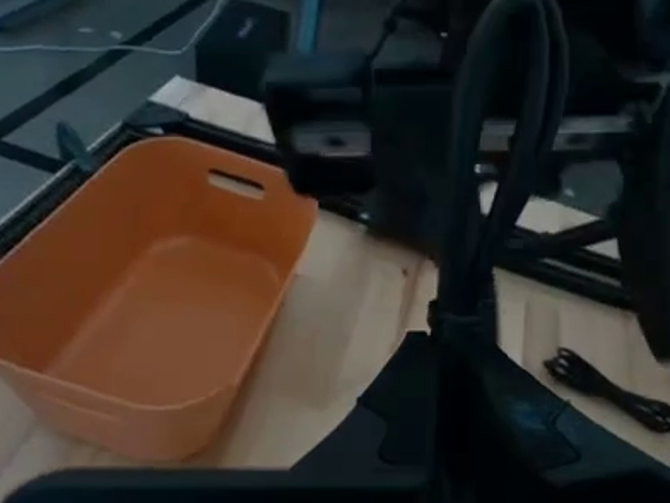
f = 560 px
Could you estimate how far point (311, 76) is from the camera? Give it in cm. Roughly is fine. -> 18 cm
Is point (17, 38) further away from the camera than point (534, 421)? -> yep
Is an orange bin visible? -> yep
